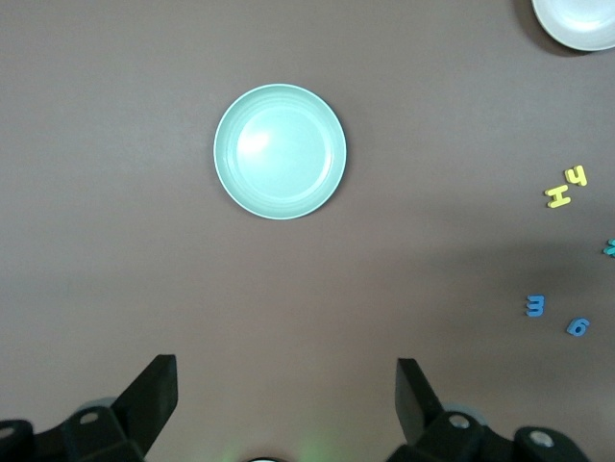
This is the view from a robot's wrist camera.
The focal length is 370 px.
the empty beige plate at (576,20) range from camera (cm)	53.8
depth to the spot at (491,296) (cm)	63.0
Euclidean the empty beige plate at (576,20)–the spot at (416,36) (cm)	22.9
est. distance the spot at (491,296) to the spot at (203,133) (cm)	54.5
